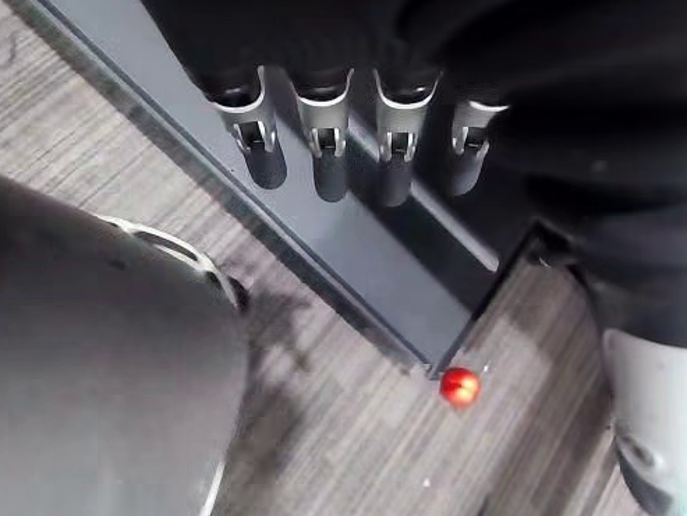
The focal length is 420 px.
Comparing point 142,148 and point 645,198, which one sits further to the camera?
point 142,148

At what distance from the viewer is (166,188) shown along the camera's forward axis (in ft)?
1.98

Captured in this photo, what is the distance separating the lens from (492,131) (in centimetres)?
7.5

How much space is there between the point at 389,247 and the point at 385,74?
43.5 centimetres

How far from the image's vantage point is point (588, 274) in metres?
0.07

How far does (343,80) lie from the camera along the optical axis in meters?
0.12

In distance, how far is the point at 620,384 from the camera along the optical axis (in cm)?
8.4

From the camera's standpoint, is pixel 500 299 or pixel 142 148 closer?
pixel 142 148

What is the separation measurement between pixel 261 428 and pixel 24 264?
0.53 meters

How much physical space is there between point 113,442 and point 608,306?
0.14 meters

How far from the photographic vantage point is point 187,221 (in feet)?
1.99

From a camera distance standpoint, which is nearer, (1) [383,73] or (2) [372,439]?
(1) [383,73]

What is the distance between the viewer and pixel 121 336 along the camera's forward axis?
137 mm

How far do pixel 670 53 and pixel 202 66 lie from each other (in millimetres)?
82

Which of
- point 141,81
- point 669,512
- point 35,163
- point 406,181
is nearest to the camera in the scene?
point 669,512

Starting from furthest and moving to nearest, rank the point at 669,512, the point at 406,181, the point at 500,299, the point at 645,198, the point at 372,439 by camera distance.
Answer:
the point at 500,299 → the point at 372,439 → the point at 406,181 → the point at 669,512 → the point at 645,198

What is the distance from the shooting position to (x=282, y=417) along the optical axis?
0.60 m

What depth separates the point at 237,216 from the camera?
0.63 metres

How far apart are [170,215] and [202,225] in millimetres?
41

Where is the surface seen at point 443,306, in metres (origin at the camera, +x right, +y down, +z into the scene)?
(0.132, 0.063, 0.543)

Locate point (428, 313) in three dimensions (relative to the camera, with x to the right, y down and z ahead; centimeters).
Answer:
(11.1, 7.1, 53.6)

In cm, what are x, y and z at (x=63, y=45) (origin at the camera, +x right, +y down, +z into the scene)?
(-35.2, -26.7, 59.6)

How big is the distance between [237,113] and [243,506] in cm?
58.9
